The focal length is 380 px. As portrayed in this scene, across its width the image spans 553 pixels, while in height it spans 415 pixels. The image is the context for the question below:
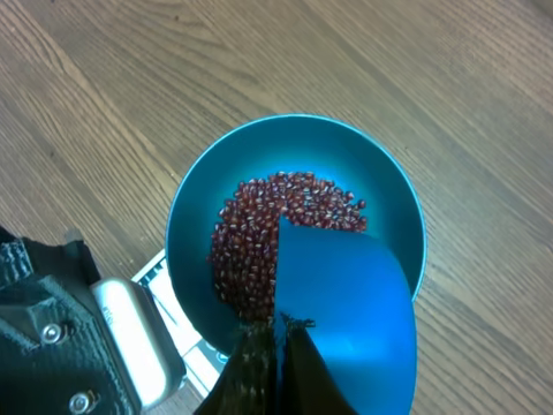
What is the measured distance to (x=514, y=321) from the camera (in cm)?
31.9

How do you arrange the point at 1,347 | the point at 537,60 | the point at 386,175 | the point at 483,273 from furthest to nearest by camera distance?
the point at 537,60, the point at 483,273, the point at 386,175, the point at 1,347

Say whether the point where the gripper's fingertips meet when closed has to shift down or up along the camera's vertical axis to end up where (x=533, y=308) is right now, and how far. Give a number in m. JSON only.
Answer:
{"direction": "down", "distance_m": 0.054}

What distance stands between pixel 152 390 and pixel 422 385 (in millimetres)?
283

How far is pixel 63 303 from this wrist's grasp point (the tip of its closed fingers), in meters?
0.063

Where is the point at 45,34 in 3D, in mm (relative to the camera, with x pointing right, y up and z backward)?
(-237, 178, -385)

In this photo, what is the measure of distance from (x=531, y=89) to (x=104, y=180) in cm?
41.7

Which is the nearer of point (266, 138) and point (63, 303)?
point (63, 303)

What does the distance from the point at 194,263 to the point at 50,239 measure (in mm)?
175

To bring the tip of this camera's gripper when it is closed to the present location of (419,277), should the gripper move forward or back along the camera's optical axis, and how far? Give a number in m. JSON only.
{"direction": "forward", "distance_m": 0.131}

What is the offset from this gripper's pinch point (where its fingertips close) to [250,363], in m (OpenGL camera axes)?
(-0.007, 0.005, 0.025)

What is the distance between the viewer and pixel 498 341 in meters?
0.317

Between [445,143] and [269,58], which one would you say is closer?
[445,143]

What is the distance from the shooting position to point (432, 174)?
34.1 centimetres

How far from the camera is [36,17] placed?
38.8cm

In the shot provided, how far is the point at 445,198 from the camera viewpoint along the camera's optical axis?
337 mm

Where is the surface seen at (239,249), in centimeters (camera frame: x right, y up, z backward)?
(-2.8, -3.2, -28.5)

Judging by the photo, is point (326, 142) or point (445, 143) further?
point (445, 143)

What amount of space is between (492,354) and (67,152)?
0.432 m

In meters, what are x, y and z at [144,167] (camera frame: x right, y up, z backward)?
(-0.125, 0.038, -0.358)

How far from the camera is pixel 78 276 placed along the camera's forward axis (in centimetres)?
11.1

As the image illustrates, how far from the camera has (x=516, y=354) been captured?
1.032 feet

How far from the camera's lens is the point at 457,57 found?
35.6 centimetres

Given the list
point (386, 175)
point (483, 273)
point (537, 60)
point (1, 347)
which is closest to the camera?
point (1, 347)

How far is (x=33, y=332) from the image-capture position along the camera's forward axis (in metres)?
0.104

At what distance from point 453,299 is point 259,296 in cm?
17.5

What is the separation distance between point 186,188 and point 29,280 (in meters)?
0.152
